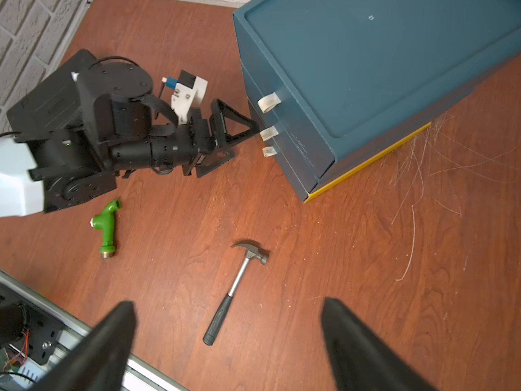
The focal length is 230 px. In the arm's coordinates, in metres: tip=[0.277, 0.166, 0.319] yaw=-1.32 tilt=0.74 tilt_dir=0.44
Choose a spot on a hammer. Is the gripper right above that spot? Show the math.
Hammer: at (234, 290)
Where the gripper would land: (260, 266)
Error right in the picture ≈ -0.045 m
Error up in the picture ≈ -0.037 m
Picture right, in the arm's axes = (cos(yaw), sin(yaw)) = (cos(-1.32), sin(-1.32)) = (0.248, -0.969)
Picture up, in the arm's axes = (-sin(yaw), cos(yaw)) = (0.969, 0.248)
Move = error right × picture right + error up × picture up = -0.045 × (0.248, -0.969) + (-0.037) × (0.969, 0.248) = (-0.047, 0.034) m
New position = tip + move = (0.277, 0.166) + (-0.047, 0.034) = (0.230, 0.200) m
Length of the move = √((-0.047)² + 0.034²) = 0.058 m
Lined up (within 0.02 m)? 0.058 ≥ 0.02, so no
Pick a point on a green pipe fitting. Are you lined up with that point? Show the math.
Green pipe fitting: at (106, 228)
Where the gripper would land: (260, 266)
Error right in the picture ≈ -0.294 m
Error up in the picture ≈ 0.060 m
Picture right, in the arm's axes = (cos(yaw), sin(yaw)) = (cos(-1.32), sin(-1.32)) = (0.248, -0.969)
Picture up, in the arm's axes = (-sin(yaw), cos(yaw)) = (0.969, 0.248)
Move = error right × picture right + error up × picture up = -0.294 × (0.248, -0.969) + 0.060 × (0.969, 0.248) = (-0.015, 0.300) m
New position = tip + move = (0.277, 0.166) + (-0.015, 0.300) = (0.262, 0.466) m
Length of the move = √((-0.015)² + 0.300²) = 0.300 m
Lined up (within 0.02 m)? 0.300 ≥ 0.02, so no
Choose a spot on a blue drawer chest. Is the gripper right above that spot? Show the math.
Blue drawer chest: at (389, 67)
Where the gripper would land: (260, 266)
Error right in the picture ≈ 0.126 m
Error up in the picture ≈ 0.169 m
Picture right, in the arm's axes = (cos(yaw), sin(yaw)) = (cos(-1.32), sin(-1.32)) = (0.248, -0.969)
Picture up, in the arm's axes = (-sin(yaw), cos(yaw)) = (0.969, 0.248)
Move = error right × picture right + error up × picture up = 0.126 × (0.248, -0.969) + 0.169 × (0.969, 0.248) = (0.195, -0.080) m
New position = tip + move = (0.277, 0.166) + (0.195, -0.080) = (0.472, 0.086) m
Length of the move = √(0.195² + (-0.080)²) = 0.211 m
Lined up (within 0.02 m)? 0.211 ≥ 0.02, so no
